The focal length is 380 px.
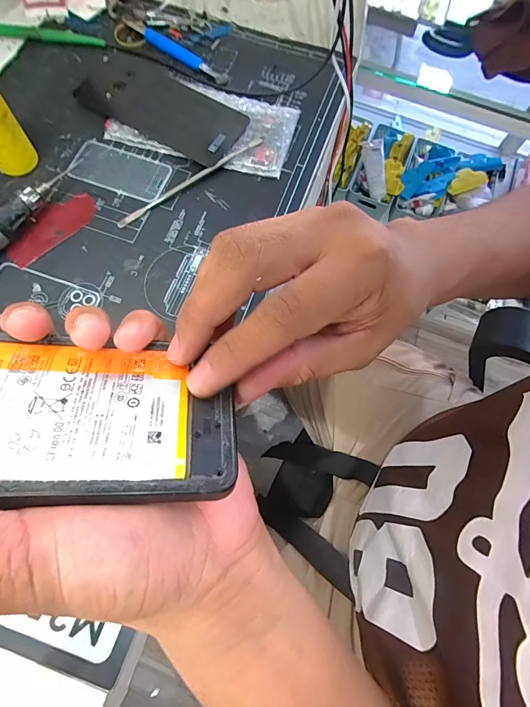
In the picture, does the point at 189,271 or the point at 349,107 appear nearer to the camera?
the point at 189,271

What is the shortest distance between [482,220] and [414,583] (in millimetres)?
245

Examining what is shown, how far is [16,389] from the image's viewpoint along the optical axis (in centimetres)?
15.2

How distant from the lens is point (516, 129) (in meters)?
0.656

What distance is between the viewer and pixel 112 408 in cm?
15.4

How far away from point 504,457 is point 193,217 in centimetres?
30.1

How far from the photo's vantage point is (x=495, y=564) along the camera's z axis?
0.191 m

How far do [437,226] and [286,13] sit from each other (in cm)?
32.3

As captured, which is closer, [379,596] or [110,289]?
[379,596]

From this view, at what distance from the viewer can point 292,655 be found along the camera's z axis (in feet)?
0.526

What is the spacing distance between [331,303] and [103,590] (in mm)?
128

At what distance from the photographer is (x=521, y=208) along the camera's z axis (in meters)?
0.271

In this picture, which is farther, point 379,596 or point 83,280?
point 83,280

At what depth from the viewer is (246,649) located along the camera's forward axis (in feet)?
0.489

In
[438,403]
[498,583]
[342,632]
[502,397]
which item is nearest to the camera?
[498,583]

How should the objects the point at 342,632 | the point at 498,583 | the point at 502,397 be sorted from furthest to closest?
1. the point at 342,632
2. the point at 502,397
3. the point at 498,583

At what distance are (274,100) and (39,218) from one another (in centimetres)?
25.4

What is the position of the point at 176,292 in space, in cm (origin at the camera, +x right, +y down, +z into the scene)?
(-7.4, -5.1, 31.8)

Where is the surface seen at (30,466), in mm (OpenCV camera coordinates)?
(-82, 40, 133)

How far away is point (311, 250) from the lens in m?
0.161

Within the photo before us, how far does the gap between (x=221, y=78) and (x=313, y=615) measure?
458 mm

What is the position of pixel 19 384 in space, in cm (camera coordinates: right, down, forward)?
(-10.0, 1.2, 15.4)

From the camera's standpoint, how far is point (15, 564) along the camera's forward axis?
10.9 cm
